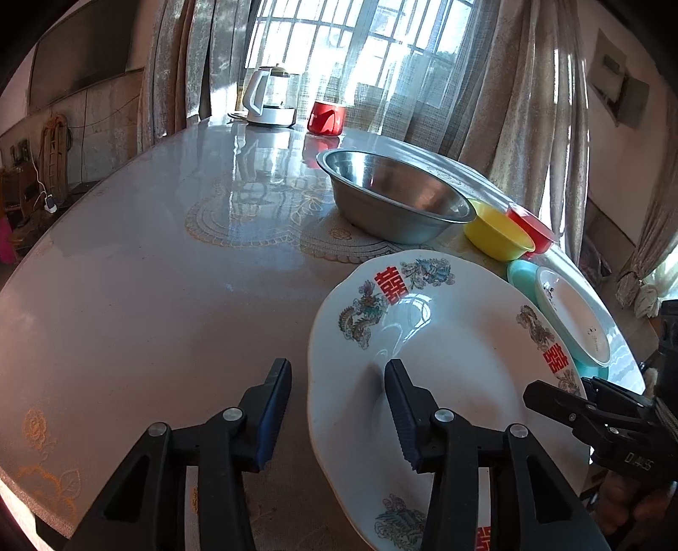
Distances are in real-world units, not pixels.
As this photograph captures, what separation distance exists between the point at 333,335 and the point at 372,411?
0.130ft

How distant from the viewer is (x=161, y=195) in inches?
8.93

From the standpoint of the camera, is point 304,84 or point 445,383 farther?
point 304,84

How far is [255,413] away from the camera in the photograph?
3.05 inches

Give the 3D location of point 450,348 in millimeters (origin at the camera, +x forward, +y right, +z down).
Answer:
(155, 73, 34)

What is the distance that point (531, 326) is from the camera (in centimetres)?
15.9

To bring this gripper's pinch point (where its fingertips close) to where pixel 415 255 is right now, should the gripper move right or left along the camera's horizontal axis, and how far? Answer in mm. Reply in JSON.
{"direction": "right", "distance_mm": 53}

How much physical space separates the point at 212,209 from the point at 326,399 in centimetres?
21.4

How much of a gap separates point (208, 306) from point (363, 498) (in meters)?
0.13

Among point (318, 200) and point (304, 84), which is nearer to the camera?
point (318, 200)

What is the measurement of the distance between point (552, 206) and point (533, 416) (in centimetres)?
134.4

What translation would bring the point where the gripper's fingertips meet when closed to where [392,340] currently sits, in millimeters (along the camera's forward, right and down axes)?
(9, 30, -10)

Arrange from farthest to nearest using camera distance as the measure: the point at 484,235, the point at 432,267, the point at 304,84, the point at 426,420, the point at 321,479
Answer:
the point at 304,84
the point at 484,235
the point at 432,267
the point at 321,479
the point at 426,420

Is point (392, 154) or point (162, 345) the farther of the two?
point (392, 154)

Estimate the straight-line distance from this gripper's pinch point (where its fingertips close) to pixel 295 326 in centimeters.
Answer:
3.7

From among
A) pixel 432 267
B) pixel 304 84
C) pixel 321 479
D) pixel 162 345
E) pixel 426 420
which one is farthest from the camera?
pixel 304 84

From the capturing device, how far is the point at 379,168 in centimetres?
29.6

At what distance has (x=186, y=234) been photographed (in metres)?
0.19

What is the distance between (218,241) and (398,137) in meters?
1.12

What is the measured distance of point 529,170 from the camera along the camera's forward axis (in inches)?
30.89

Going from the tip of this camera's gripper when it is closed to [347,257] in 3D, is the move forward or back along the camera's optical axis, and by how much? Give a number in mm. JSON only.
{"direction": "forward", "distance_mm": 82}

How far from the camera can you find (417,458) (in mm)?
65

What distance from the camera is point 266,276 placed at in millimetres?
176

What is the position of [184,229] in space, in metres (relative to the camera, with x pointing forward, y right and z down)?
(0.193, -0.133, -0.057)

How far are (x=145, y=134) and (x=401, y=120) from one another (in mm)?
1176

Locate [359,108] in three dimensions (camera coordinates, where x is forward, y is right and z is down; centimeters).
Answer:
(89.4, 9.7, -79.8)

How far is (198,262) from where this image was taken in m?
0.17
